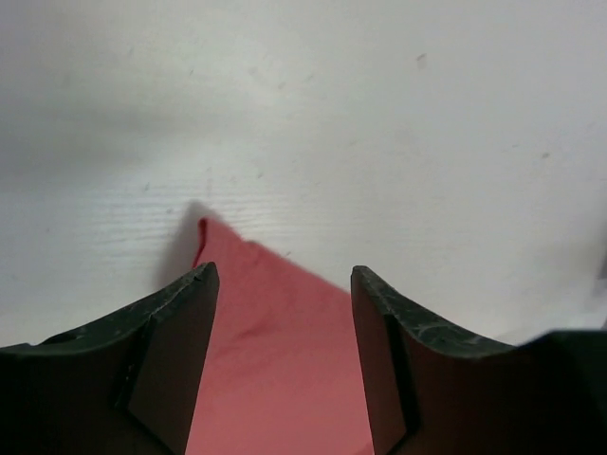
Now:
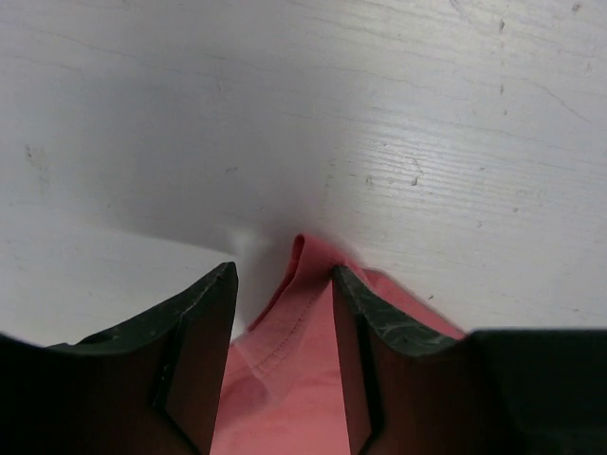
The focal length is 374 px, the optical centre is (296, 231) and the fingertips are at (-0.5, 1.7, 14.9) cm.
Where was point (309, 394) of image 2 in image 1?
[226, 360]
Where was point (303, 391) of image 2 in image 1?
[220, 360]
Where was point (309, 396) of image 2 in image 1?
[226, 362]
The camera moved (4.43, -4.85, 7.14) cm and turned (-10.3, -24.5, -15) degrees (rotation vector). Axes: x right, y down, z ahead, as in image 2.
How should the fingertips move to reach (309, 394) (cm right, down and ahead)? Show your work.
In image 1: (226, 360)
Lens distortion: small
Corrected for the turn = (226, 360) rotated by (10.3, 24.5, 15) degrees = (365, 287)
Shift in y = 287 − 394 = -107 px
Pixels from centre = 287 − 231 = 56 px
Depth = (focal length × move down − pixels from centre × move ahead) ÷ shift = (374 × (-4.85) − 56 × 7.14) ÷ (-107) = (-1813.9 − 399.84) ÷ (-107) = -2213.74 ÷ (-107) = 20.7 cm
Right of the camera = (x − centre x) × depth ÷ focal length = (309 − 296) × 20.7 ÷ 374 = 0.7 cm
Down from the camera = (y − centre y) × depth ÷ focal length = (394 − 231) × 20.7 ÷ 374 = 9.0 cm
From the fingertips = (right, down, depth) − fingertips = (0.7, 9.0, 20.7) − (-0.5, 1.7, 14.9) = (1.2, 7.3, 5.8) cm
Would the fingertips close on that exact spot? no
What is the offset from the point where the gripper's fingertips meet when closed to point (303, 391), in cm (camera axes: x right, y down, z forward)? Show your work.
In image 1: (220, 360)
Lens distortion: small
Corrected for the turn = (220, 360) rotated by (10.3, 24.5, 15) degrees = (360, 285)
Shift in y = 285 − 391 = -106 px
Pixels from centre = 285 − 231 = 54 px
Depth = (focal length × move down − pixels from centre × move ahead) ÷ shift = (374 × (-4.85) − 54 × 7.14) ÷ (-106) = (-1813.9 − 385.56) ÷ (-106) = -2199.46 ÷ (-106) = 20.7 cm
Right of the camera = (x − centre x) × depth ÷ focal length = (303 − 296) × 20.7 ÷ 374 = 0.4 cm
Down from the camera = (y − centre y) × depth ÷ focal length = (391 − 231) × 20.7 ÷ 374 = 8.9 cm
From the fingertips = (right, down, depth) − fingertips = (0.4, 8.9, 20.7) − (-0.5, 1.7, 14.9) = (0.9, 7.2, 5.8) cm
Would the fingertips close on that exact spot? no
